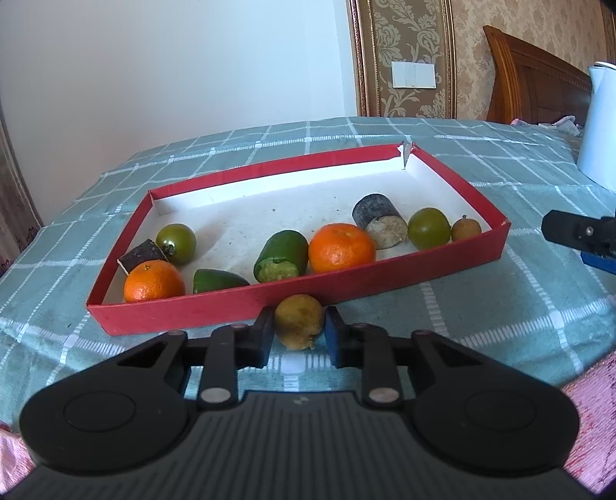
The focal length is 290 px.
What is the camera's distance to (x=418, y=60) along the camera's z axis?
2.365 feet

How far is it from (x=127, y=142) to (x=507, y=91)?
1343mm

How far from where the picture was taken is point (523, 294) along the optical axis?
0.503 feet

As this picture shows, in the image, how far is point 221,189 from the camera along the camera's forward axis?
30.6cm

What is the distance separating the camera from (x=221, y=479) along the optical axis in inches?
1.40

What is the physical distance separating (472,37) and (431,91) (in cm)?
37.0

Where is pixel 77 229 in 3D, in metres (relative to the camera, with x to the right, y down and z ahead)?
(-0.320, -0.021, 0.320)

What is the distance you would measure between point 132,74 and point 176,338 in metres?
0.886

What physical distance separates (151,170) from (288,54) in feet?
1.808

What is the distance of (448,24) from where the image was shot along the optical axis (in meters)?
0.658

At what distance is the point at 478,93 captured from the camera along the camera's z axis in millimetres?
871

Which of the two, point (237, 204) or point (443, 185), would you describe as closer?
point (443, 185)

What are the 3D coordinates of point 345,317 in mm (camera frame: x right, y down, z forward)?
(27, 44, 168)

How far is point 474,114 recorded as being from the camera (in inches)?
36.14

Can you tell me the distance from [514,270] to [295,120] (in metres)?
0.800

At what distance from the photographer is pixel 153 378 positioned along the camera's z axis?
2.45 inches

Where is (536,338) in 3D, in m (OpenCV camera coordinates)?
(0.145, 0.058, 0.124)

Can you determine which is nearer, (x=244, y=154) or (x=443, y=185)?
(x=443, y=185)

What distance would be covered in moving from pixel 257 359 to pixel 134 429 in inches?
2.25

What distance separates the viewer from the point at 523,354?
0.120 meters

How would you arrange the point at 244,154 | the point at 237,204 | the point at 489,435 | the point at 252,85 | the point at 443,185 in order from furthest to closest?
1. the point at 252,85
2. the point at 244,154
3. the point at 237,204
4. the point at 443,185
5. the point at 489,435

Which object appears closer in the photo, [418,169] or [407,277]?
[407,277]

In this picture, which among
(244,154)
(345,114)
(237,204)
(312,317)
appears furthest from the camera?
(345,114)
